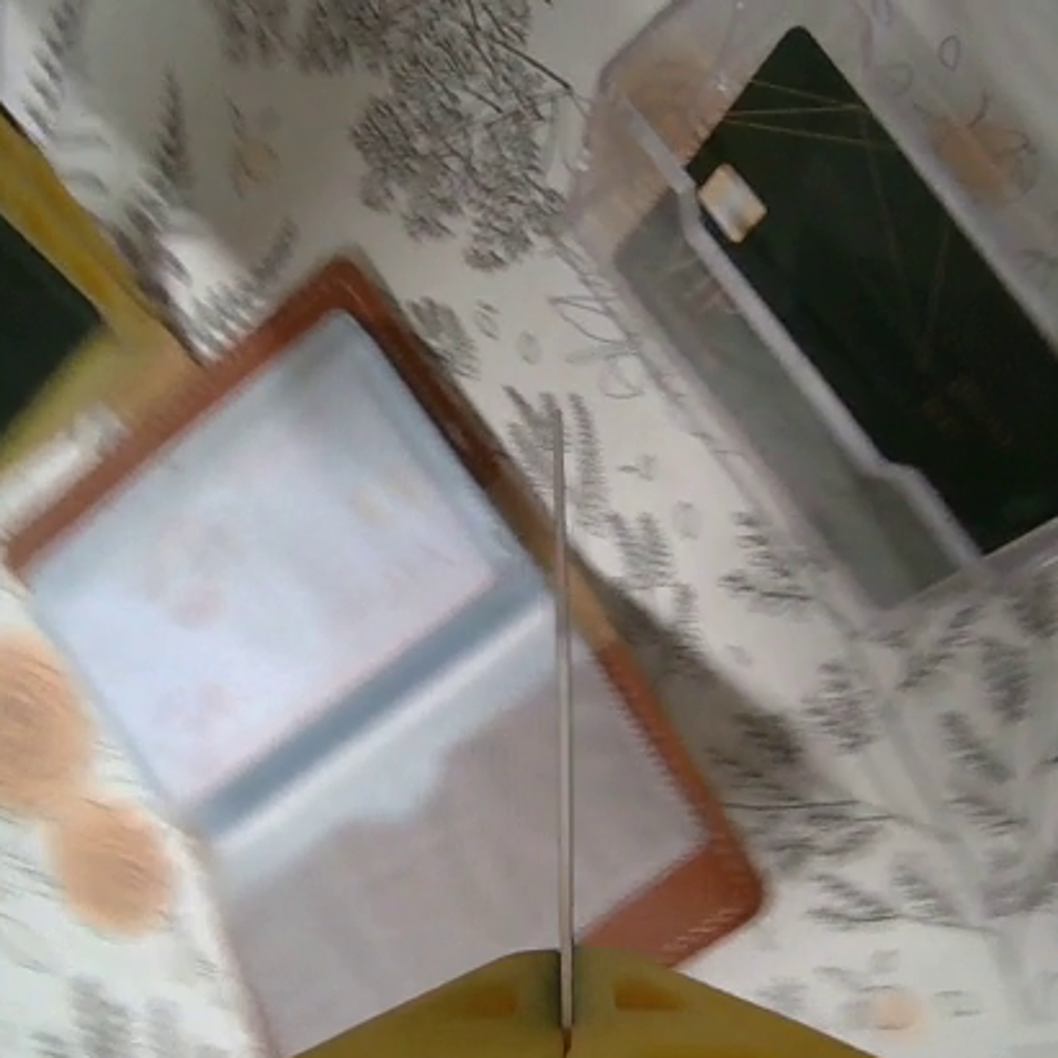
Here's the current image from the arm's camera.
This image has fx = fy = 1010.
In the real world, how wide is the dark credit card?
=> 29 mm
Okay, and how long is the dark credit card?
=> 83 mm
